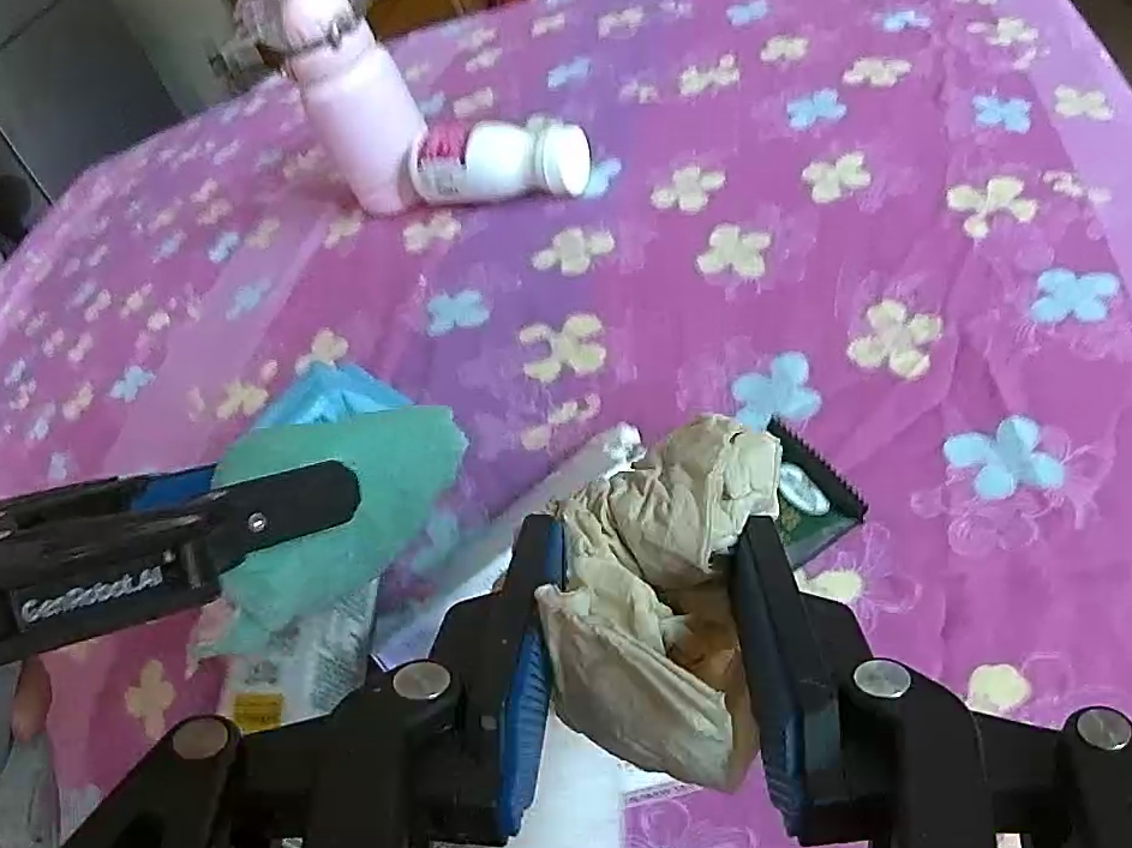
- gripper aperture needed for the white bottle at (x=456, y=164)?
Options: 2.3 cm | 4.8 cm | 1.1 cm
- 4.8 cm
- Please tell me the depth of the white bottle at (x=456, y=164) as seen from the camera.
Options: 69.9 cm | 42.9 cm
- 42.9 cm
